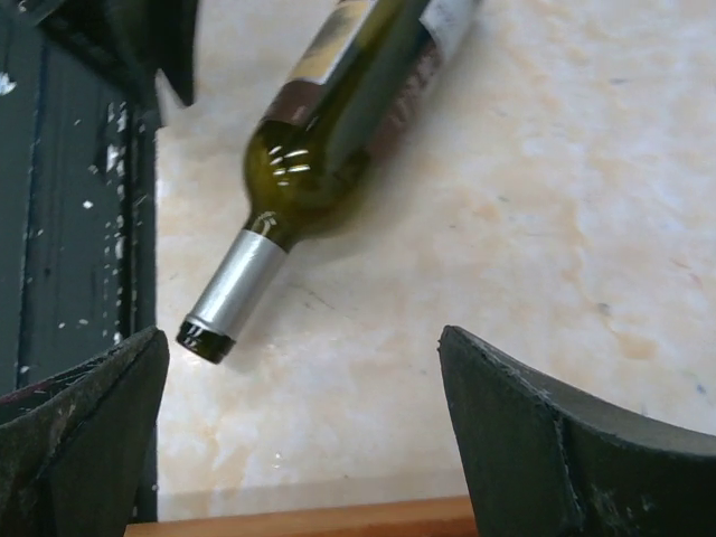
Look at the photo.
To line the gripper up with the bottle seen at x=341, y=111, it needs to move 0.017 m to the right.
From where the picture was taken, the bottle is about 0.248 m away.
